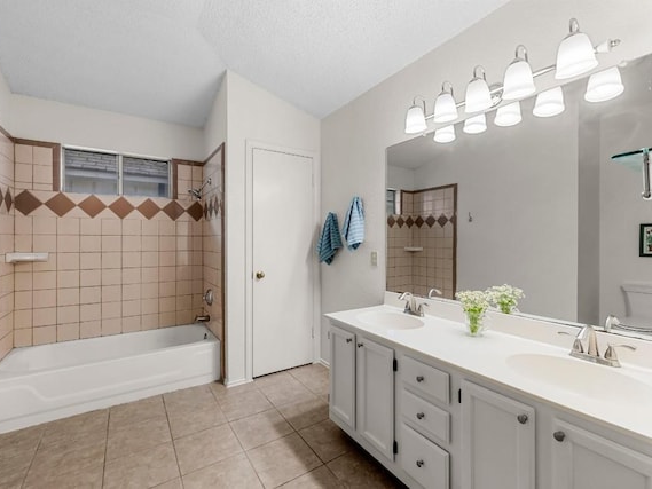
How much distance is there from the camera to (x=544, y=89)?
5.03ft

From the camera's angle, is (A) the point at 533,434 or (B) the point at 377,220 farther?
(B) the point at 377,220

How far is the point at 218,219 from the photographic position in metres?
2.95

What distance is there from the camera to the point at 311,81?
8.60 feet

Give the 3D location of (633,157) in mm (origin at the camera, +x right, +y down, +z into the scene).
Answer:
(1189, -337, 1237)

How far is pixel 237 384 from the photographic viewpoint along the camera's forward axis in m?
2.78

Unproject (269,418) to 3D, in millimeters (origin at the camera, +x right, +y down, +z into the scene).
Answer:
(-390, 1216, 2277)

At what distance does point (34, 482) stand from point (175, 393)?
989mm

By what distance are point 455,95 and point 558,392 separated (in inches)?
64.2

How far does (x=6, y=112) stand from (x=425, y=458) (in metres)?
3.77

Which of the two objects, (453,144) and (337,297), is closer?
(453,144)

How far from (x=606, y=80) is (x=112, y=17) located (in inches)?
110

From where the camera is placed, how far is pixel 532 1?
60.9 inches

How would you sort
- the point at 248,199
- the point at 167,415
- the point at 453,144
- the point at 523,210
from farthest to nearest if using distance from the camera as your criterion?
the point at 248,199
the point at 167,415
the point at 453,144
the point at 523,210

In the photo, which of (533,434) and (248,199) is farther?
(248,199)

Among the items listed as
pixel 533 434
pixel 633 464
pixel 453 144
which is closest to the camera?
pixel 633 464

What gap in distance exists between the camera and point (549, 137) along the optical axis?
5.07 ft

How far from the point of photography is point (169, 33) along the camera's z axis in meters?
2.31

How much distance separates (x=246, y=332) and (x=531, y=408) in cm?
223

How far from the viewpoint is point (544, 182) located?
156cm

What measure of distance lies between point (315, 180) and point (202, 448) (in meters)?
2.28

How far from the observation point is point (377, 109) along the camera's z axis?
97.9 inches

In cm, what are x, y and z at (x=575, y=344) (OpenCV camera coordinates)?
(104, 42, 134)
